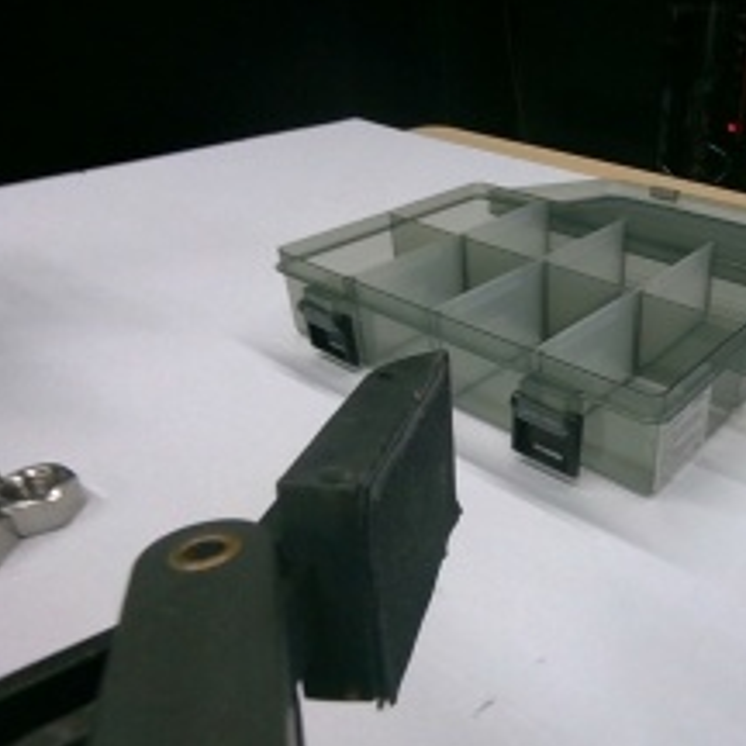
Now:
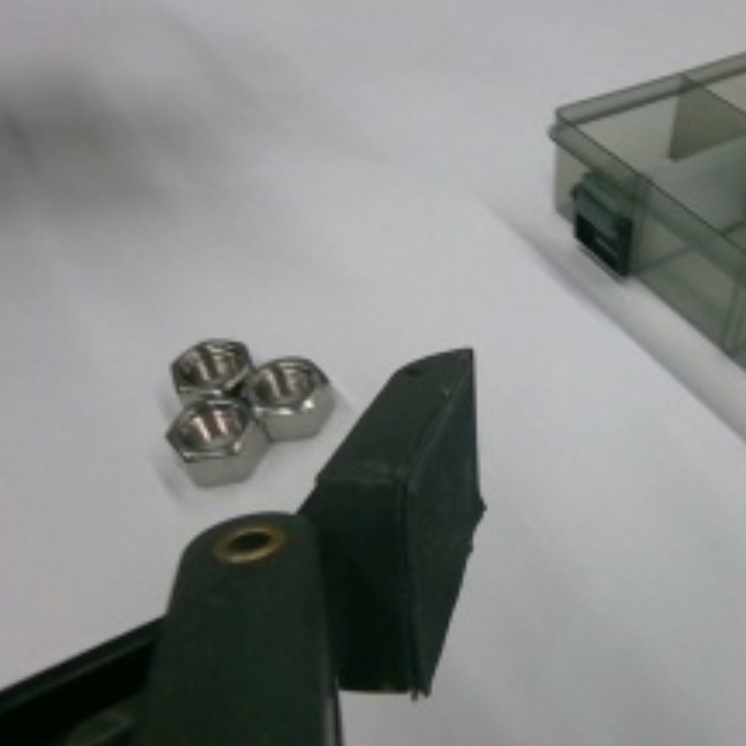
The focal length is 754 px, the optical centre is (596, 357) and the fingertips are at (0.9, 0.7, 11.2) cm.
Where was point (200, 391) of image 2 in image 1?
out of view
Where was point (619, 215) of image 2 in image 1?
[337, 313]
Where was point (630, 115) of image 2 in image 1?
[351, 248]
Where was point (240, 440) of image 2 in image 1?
out of view
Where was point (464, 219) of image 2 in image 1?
[215, 351]
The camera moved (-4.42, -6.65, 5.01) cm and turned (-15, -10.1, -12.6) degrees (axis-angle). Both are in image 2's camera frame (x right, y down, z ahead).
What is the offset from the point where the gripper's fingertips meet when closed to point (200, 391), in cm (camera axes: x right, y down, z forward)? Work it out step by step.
Same point in image 1: out of view, so can't triangulate
Depth ≈ 20.3 cm
Right of the camera = (x - centre x) · depth / focal length = (200 - 596) · 20.3 / 754 = -10.7 cm
Down from the camera = (y - centre y) · depth / focal length = (391 - 357) · 20.3 / 754 = 0.9 cm
Offset = (right, down, depth) - fingertips = (-10.7, 0.9, 20.3) - (0.9, 0.7, 11.2) = (-11.6, 0.2, 9.1) cm
Between the fingers? no
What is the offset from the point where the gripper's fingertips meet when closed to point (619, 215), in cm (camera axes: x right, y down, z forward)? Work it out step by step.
Same point in image 1: (337, 313)
Lens distortion: small
Corrected for the turn = (337, 313) rotated by (15, 10.1, 12.6) degrees = (505, 71)
Shift in y = 71 - 215 = -144 px
Pixels from centre = 71 - 357 = -286 px
Depth = (focal length · move down - pixels from centre · move ahead) / shift = (754 · (-6.65) - (-286) · 5.01) / (-144) = (-5014.1 - (-1432.86)) / (-144) = -3581.24 / (-144) = 24.9 cm
Right of the camera = (x - centre x) · depth / focal length = (619 - 596) · 24.9 / 754 = 0.8 cm
Down from the camera = (y - centre y) · depth / focal length = (215 - 357) · 24.9 / 754 = -4.7 cm
Offset = (right, down, depth) - fingertips = (0.8, -4.7, 24.9) - (0.9, 0.7, 11.2) = (-0.1, -5.4, 13.7) cm
Between the fingers? no
